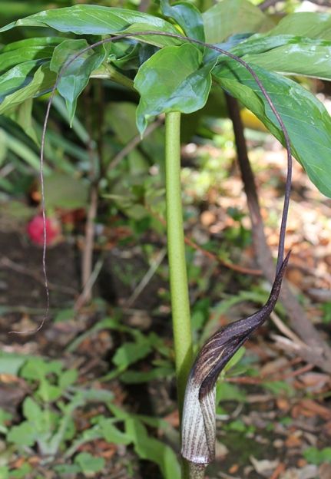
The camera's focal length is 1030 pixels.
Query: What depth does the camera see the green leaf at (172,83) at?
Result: About 61.4 centimeters from the camera.
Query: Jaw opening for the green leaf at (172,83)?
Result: 5.0 centimeters
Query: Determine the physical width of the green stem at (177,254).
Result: 1.0 centimeters wide.
